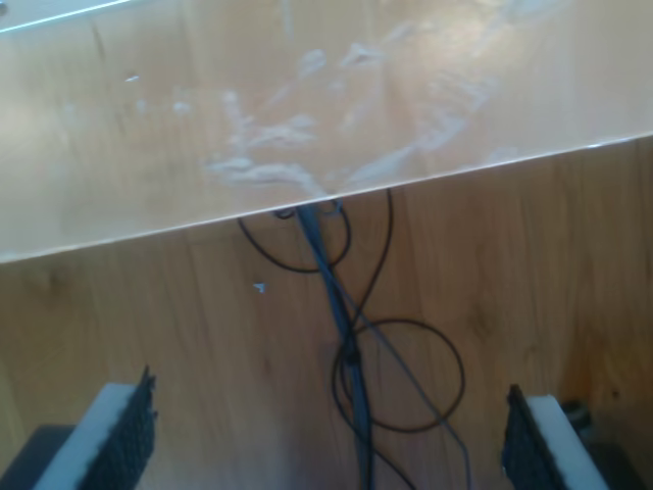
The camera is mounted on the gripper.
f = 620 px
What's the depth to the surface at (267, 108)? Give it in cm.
31.2 centimeters

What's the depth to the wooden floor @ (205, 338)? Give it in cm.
40.1 centimeters

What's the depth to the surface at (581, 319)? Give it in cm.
37.8 centimeters

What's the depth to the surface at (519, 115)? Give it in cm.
31.5 centimeters

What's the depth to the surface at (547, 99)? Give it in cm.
31.3 centimeters

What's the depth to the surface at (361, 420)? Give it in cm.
40.1 centimeters

